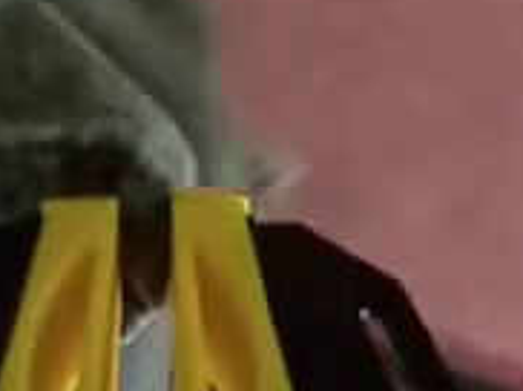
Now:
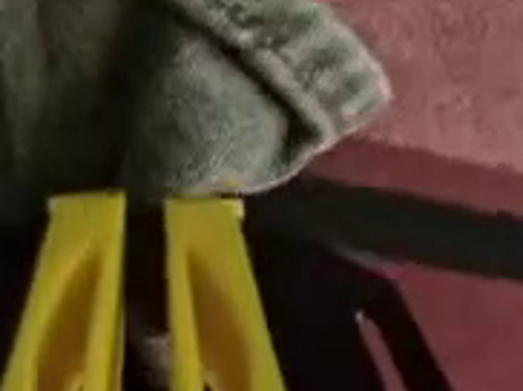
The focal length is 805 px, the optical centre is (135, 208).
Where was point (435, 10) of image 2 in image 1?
[284, 176]
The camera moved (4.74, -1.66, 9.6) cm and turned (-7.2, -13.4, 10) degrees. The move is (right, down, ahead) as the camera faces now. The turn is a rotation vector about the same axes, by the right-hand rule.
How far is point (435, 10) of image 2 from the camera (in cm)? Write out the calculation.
Match in image 1: (284, 176)
Lens distortion: too large to triangulate
Depth by eye: about 20.3 cm
